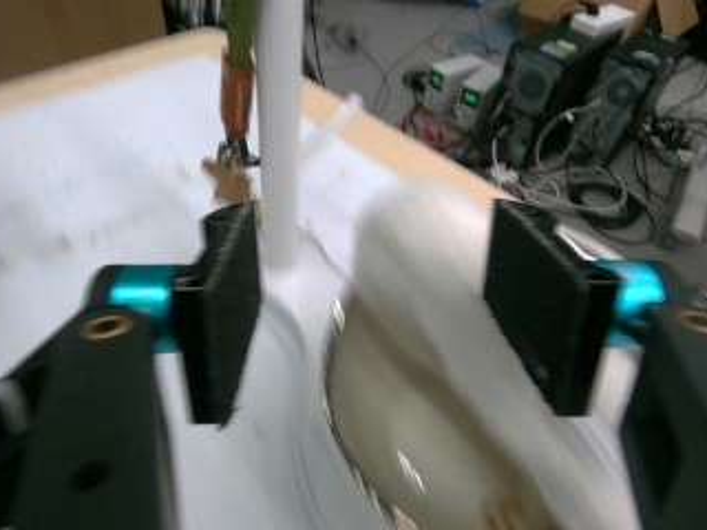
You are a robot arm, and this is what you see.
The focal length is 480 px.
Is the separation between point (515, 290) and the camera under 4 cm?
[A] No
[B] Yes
A
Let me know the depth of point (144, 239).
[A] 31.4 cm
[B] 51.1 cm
A
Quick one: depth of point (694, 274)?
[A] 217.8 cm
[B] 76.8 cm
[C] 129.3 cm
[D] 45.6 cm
C
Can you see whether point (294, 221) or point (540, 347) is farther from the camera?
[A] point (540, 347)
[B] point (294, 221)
B
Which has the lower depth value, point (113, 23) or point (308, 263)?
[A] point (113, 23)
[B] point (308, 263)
B
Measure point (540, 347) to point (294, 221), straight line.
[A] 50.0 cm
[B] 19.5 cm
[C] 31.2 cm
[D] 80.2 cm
B
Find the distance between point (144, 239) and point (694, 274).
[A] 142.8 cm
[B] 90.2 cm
A
